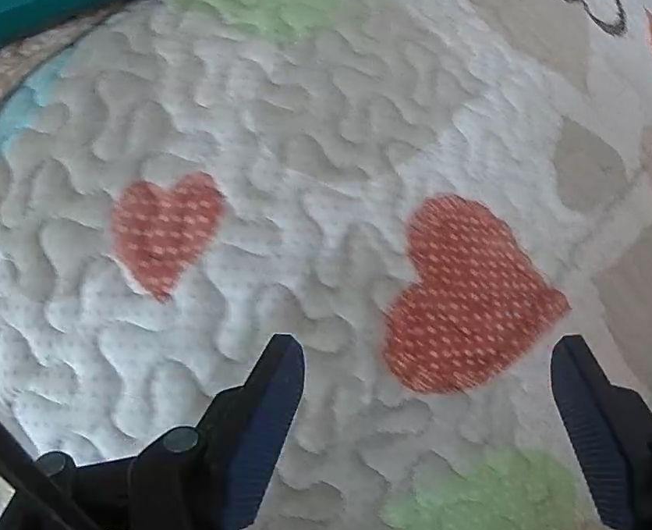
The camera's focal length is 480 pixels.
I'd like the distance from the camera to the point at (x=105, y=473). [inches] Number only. 3.1
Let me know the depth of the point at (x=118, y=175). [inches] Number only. 6.6
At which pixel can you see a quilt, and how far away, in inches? (x=294, y=133), 7.6 inches
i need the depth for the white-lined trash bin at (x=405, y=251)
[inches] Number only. not in frame
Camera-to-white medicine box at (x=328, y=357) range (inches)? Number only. no white medicine box visible
